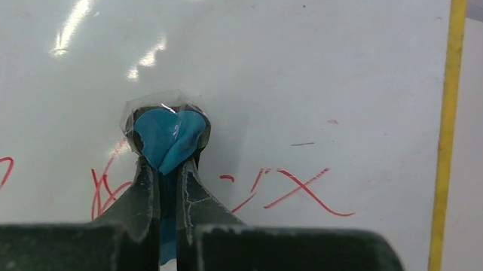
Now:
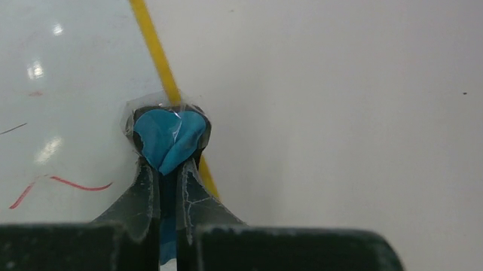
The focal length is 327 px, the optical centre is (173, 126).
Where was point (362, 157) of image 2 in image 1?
out of view
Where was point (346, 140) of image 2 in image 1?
out of view
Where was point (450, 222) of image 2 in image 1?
out of view
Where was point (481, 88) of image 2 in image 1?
out of view
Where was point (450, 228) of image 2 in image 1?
out of view
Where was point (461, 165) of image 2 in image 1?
out of view
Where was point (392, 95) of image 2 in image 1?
out of view
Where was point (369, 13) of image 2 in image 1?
out of view
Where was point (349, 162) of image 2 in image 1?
out of view
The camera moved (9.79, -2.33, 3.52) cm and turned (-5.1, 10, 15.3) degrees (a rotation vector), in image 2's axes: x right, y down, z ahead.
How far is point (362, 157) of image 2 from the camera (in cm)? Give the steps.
In image 1: out of view, so can't triangulate
Depth by eye ≈ 28.9 cm
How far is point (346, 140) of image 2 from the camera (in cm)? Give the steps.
In image 1: out of view, so can't triangulate
Depth by eye ≈ 29.8 cm
